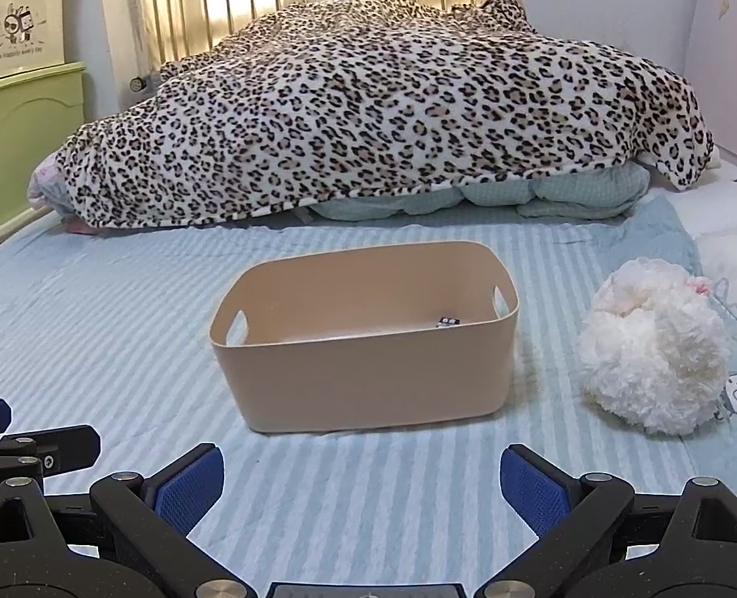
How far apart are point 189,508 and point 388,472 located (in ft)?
1.147

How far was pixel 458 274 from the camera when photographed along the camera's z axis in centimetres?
59.6

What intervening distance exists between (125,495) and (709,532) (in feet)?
0.370

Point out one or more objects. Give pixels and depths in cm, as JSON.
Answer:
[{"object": "fluffy white plush toy", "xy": [653, 350], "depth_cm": 41.2}, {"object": "tan plastic basket", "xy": [372, 383], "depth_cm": 43.8}, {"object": "leopard-print blanket", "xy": [392, 108], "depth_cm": 85.5}]

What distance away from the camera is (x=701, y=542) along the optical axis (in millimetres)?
58

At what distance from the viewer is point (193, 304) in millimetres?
734

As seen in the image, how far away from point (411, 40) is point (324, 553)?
944 millimetres

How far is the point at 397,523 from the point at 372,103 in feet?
2.405

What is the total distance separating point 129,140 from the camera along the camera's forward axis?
3.316ft

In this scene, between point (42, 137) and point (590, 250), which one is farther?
point (42, 137)

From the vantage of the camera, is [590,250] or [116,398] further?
[590,250]

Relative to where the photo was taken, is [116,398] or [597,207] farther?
[597,207]

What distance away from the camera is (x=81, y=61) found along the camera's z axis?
1.469 meters

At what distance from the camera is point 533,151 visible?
835mm

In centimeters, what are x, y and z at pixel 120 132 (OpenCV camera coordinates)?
(-59.3, -41.3, 102.5)

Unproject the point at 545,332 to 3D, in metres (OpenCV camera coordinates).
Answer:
(0.224, 0.040, 0.591)

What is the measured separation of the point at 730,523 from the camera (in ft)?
0.212

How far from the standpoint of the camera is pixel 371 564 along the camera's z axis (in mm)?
344
